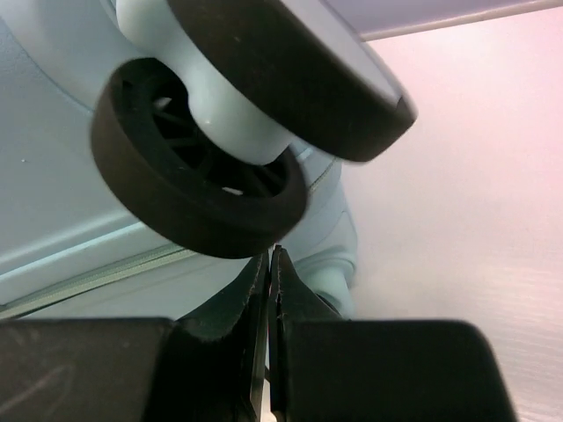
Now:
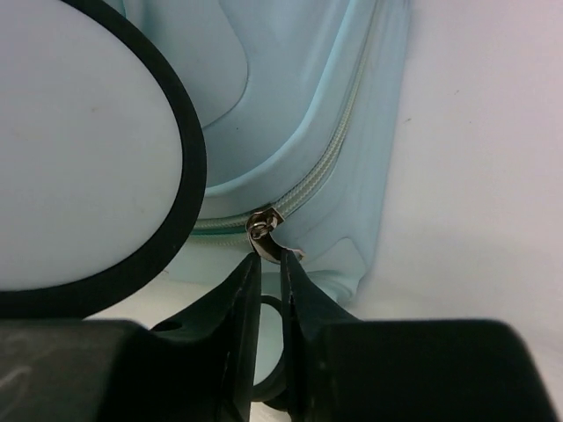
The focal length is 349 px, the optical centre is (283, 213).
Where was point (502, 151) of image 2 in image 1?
[410, 155]
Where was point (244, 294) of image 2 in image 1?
on the gripper
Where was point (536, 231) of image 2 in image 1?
[447, 209]
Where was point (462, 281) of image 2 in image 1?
[403, 260]
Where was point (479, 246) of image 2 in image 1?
[410, 230]
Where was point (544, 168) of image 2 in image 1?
[442, 162]
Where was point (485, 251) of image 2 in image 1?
[415, 232]
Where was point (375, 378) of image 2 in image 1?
on the gripper
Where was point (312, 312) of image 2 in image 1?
on the gripper
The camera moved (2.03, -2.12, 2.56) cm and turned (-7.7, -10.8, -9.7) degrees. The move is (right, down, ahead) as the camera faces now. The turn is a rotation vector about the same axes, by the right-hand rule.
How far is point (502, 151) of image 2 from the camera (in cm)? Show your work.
Same point in image 1: (410, 155)
Lens distortion: small
Without the rotation = (410, 155) rotated by (7.7, 10.8, 9.7) degrees = (510, 129)
Disparity in y = 129 - 151 = -22 px
Pixels from centre = 129 - 213 = -84 px
Depth = (focal length * move down - pixels from centre * move ahead) / disparity = (349 * (-2.12) - (-84) * 2.56) / (-22) = (-739.88 - (-215.04)) / (-22) = -524.84 / (-22) = 23.9 cm
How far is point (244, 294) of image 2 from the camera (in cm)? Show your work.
Same point in image 1: it moves with the camera, so can't triangulate
Estimated depth ≈ 9.7 cm
